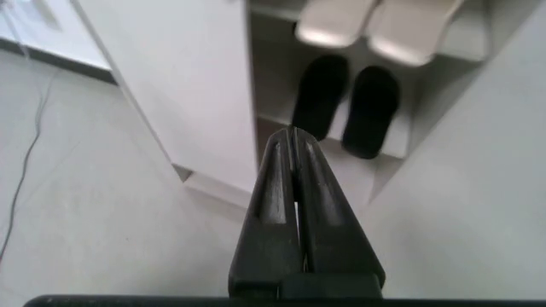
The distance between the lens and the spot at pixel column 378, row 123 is 0.470 metres.
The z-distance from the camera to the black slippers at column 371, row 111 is 0.476 metres.
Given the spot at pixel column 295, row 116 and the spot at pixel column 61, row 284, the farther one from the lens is the spot at pixel column 61, row 284.
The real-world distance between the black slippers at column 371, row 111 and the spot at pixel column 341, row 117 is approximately 0.057 metres.
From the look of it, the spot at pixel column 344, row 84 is 0.519 metres from the camera.
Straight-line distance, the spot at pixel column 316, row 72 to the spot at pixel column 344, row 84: 0.056 metres.
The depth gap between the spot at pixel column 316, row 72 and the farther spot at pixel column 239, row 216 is 0.241 metres.
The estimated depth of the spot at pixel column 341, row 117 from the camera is 0.515 metres.
